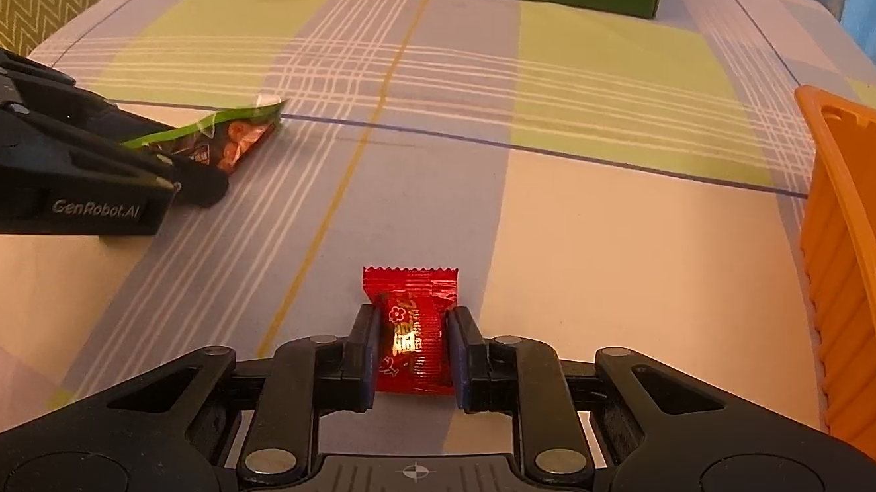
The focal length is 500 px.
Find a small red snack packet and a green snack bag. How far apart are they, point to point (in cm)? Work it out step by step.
Small red snack packet: pixel (410, 299), depth ≈ 14.5 cm
Green snack bag: pixel (216, 141), depth ≈ 21.8 cm
Gap in the image plane ≈ 10.7 cm
Depth gap = 21.8 − 14.5 = 7.3 cm
Total distance = √(gap in the image plane² + depth gap²) = √(10.7² + 7.3²) = 13.0 cm
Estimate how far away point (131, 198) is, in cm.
13.4
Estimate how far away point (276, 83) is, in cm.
28.6
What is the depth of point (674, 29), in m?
0.334
